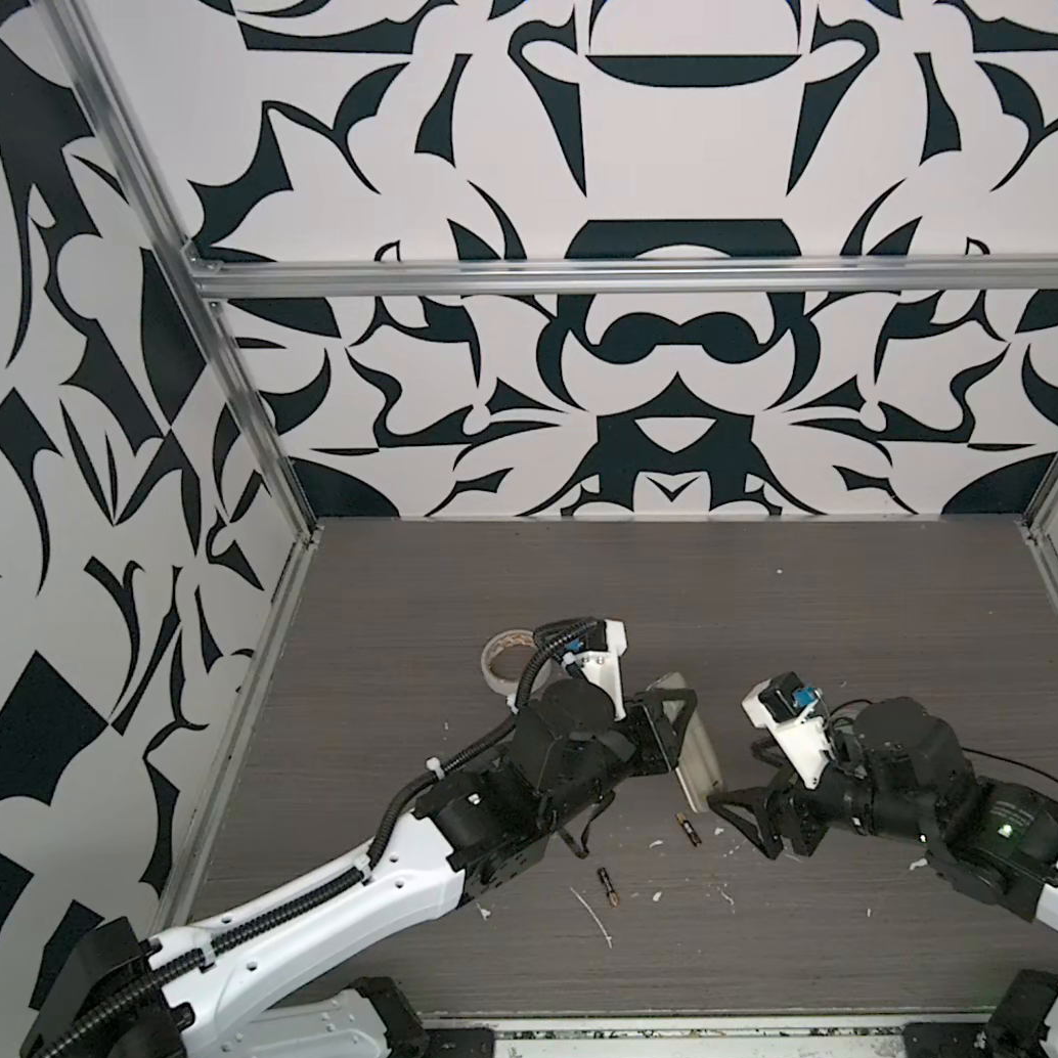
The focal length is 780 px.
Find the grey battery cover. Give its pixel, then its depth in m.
(524, 977), 0.814 m
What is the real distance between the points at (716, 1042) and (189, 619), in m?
0.797
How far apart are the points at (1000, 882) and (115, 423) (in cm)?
94.9
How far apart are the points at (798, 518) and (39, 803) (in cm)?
104.0
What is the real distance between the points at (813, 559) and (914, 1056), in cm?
71.5
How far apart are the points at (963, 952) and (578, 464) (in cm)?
81.7
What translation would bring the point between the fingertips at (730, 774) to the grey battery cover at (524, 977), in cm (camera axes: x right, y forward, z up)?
-20.7, 7.5, -23.1
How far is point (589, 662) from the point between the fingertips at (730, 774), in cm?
18.1
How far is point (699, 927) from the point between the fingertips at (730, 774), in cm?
22.0
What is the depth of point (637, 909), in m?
0.859
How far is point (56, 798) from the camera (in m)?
0.747
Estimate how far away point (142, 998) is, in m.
0.405
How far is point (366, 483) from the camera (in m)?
1.212
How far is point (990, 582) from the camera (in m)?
1.187
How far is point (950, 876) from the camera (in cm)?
55.6
